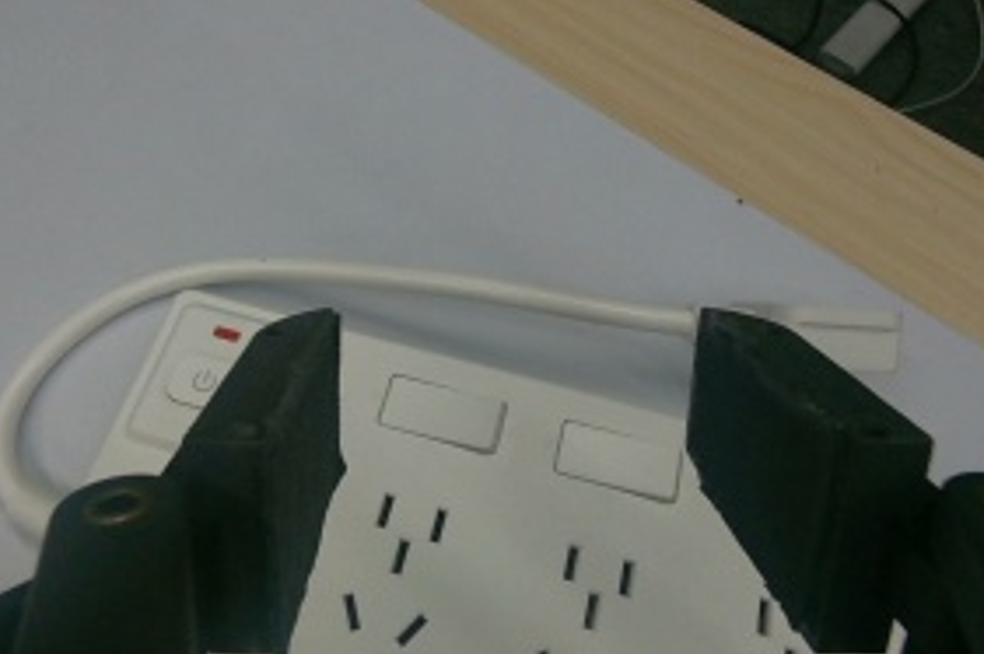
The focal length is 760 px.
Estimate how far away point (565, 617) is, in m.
0.168
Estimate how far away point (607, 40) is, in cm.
31.5
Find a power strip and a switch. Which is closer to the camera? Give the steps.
Power strip: pixel (537, 606), depth ≈ 16.9 cm
Switch: pixel (428, 410), depth ≈ 18.9 cm
Compare the depths: 16.9 < 18.9
Closer to the camera: power strip
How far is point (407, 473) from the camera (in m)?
0.182
